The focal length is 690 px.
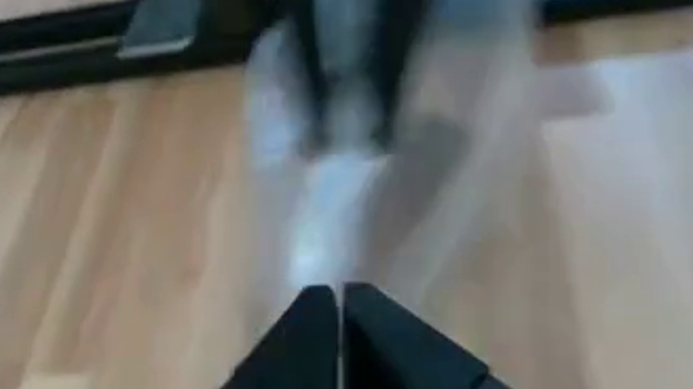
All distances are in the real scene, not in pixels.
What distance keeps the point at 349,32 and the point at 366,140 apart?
0.022 metres

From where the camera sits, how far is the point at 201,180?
15.56 inches

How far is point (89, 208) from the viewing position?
1.300 feet

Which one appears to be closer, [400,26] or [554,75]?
[400,26]

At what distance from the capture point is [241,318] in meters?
0.329

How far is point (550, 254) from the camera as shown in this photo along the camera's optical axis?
326mm

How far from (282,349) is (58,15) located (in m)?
0.508

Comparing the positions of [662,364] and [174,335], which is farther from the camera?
[174,335]

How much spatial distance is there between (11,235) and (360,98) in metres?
0.326

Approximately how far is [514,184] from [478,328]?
0.084 meters

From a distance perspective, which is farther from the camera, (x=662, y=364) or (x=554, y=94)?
(x=554, y=94)

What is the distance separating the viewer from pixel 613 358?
0.290 metres

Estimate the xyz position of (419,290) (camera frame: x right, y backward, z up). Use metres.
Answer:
(0.032, -0.323, -0.045)

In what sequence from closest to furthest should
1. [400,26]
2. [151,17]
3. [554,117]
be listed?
1. [400,26]
2. [554,117]
3. [151,17]

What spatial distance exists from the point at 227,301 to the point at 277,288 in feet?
0.086

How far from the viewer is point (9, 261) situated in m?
0.378

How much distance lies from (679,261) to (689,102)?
0.327 ft

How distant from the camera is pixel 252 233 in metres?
0.362

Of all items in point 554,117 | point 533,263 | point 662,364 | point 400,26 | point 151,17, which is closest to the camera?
point 400,26

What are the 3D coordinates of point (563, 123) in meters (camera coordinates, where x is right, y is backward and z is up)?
(0.112, -0.376, 0.037)

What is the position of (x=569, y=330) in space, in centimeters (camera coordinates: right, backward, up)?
(9.2, -30.0, -5.7)

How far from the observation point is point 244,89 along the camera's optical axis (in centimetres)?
44.3

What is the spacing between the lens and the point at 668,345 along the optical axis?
290 mm
